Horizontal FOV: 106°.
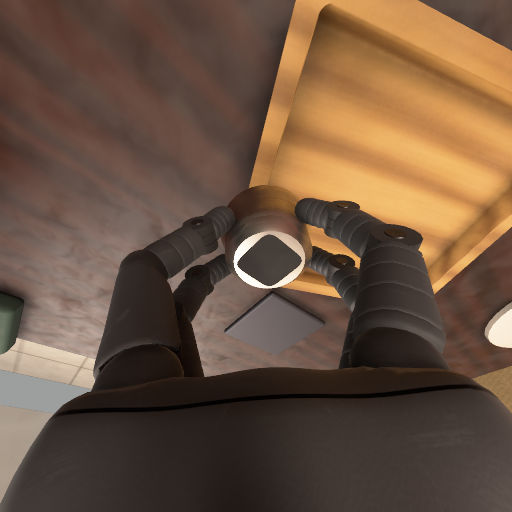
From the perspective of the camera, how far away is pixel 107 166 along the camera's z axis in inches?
7.43

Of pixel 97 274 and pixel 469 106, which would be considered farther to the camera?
pixel 97 274

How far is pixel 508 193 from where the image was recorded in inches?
8.11

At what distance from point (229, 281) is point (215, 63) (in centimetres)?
22.9

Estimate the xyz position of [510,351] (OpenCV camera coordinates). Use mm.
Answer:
(568, 213, 431)

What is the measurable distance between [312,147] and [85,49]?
0.19 meters

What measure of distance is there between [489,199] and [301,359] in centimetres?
39.1

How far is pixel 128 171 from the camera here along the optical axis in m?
0.19

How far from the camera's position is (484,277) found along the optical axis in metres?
0.29

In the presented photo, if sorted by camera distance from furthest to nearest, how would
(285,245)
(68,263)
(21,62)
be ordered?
(68,263) > (21,62) > (285,245)

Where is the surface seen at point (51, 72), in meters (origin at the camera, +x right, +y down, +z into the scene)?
(-0.158, -0.142, 0.149)

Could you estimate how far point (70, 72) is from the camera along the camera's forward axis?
0.15 meters

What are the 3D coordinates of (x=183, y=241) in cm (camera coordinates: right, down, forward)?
(-3.4, -0.7, 9.0)

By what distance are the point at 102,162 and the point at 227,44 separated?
5.90 inches

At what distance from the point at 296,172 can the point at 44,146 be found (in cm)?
23.6

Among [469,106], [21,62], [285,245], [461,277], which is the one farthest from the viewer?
[461,277]

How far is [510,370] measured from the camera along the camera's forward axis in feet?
4.99

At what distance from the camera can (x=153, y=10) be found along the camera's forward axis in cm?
13.3

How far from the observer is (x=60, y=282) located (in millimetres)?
273

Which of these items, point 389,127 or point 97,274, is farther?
point 97,274

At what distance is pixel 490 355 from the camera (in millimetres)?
439

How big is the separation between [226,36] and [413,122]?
0.557 feet

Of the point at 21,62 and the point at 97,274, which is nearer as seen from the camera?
the point at 21,62
